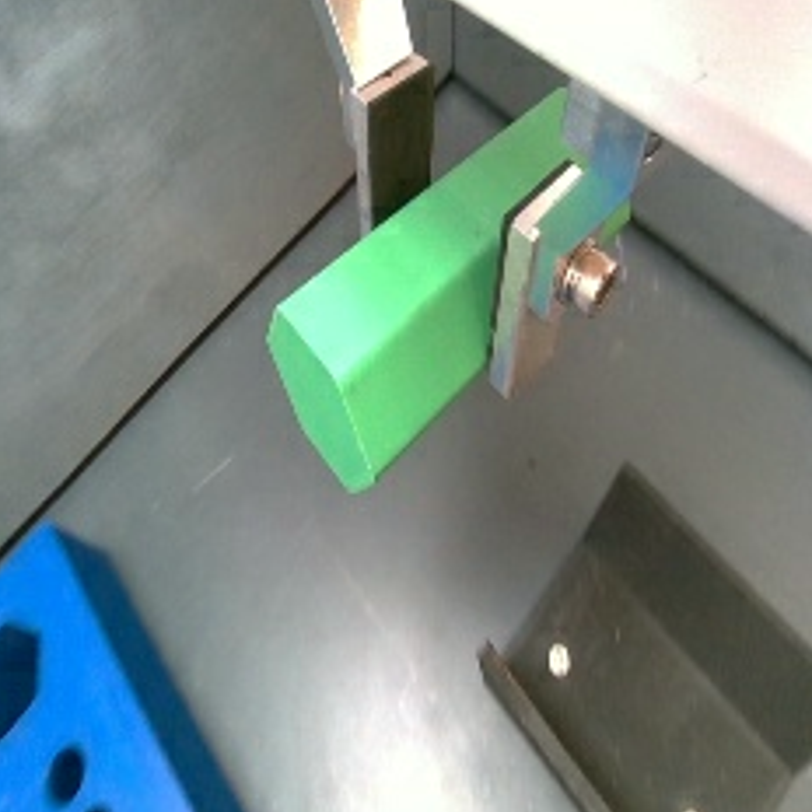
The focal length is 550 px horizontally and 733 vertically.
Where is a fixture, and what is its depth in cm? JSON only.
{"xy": [663, 673], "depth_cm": 26.4}
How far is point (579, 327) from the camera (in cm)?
34.2
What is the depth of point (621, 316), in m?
0.341
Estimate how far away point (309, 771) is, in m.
0.278
